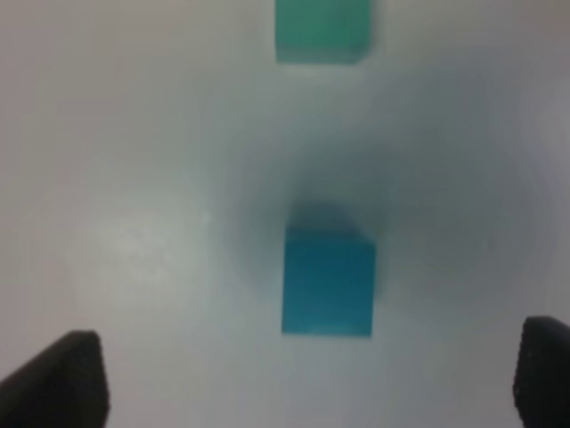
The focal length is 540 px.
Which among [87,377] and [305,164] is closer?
[87,377]

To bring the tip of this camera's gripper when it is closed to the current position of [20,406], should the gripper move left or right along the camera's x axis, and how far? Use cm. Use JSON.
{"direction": "left", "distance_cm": 4.5}

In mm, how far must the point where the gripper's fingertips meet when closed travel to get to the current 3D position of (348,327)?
121

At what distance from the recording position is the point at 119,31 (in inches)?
10.56

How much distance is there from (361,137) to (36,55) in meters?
0.164

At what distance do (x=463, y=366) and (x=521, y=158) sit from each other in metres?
0.109

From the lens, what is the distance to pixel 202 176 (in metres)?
0.270

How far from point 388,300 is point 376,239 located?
0.104 feet

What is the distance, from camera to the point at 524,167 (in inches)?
10.86

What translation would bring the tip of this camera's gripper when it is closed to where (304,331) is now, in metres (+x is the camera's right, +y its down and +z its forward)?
(0.005, 0.021, 0.116)

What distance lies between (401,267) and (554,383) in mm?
171

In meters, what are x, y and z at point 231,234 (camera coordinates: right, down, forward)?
(-0.028, 0.010, 0.271)

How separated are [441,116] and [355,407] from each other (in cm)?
15.3

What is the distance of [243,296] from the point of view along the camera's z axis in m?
0.272

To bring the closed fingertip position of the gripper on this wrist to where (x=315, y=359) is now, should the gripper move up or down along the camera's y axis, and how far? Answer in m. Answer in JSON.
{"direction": "down", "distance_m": 0.043}

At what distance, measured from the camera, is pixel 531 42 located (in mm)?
275

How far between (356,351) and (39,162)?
183 millimetres

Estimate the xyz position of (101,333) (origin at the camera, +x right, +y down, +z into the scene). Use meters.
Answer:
(-0.092, 0.058, 0.270)

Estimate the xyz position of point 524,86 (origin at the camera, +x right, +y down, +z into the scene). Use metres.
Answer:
(0.119, -0.065, 0.275)

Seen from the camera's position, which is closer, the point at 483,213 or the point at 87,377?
the point at 87,377

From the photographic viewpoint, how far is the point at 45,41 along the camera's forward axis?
26.7 cm

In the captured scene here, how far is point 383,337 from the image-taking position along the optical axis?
275 mm

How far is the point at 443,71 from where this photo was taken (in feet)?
0.898

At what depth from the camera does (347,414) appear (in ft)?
0.904
